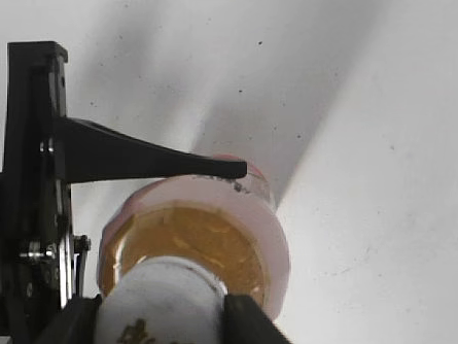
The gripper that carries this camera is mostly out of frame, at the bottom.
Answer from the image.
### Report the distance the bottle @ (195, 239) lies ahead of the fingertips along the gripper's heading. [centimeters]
1.7 centimeters

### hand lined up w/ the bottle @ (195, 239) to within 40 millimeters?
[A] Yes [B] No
[A] Yes

